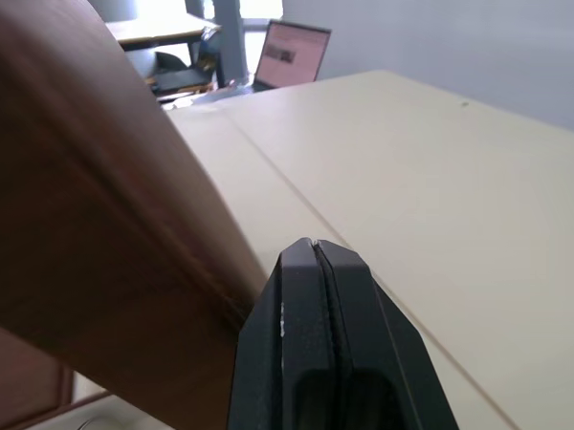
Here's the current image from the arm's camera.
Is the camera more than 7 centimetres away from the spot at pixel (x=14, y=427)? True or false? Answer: true
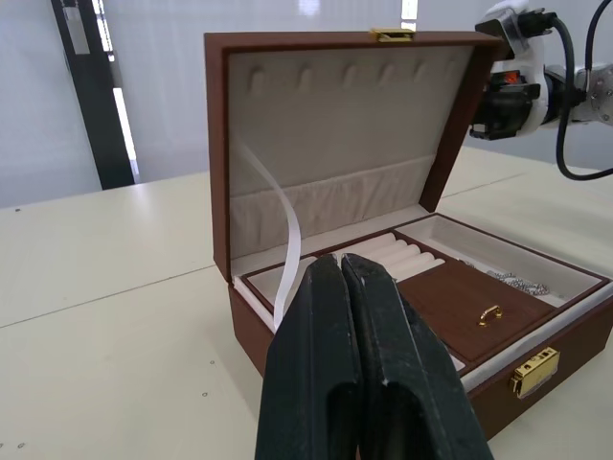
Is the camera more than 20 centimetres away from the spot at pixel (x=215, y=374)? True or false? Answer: true
